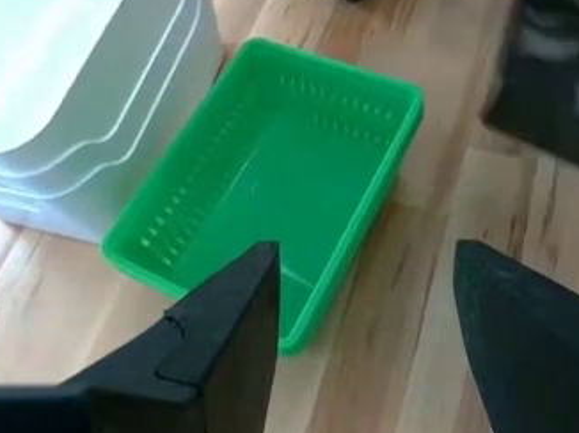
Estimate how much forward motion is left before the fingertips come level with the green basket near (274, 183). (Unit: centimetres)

25.2 cm

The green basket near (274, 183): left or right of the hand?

left

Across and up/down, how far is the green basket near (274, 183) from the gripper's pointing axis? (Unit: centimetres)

4.2 cm left and 8.0 cm down

